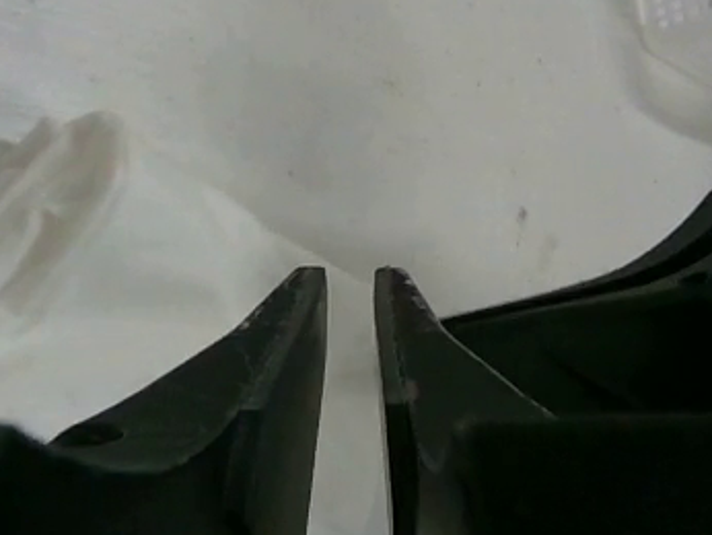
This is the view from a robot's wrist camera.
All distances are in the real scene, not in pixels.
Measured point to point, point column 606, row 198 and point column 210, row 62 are 31 centimetres apart.
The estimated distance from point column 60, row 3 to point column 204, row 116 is 6 centimetres.
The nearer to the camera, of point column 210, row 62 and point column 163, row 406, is point column 163, row 406.
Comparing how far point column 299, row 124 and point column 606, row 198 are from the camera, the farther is point column 606, row 198.
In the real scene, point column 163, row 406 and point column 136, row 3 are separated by 22 centimetres, point to point.
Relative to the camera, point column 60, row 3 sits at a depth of 25 centimetres.
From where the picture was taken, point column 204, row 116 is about 29 centimetres away.
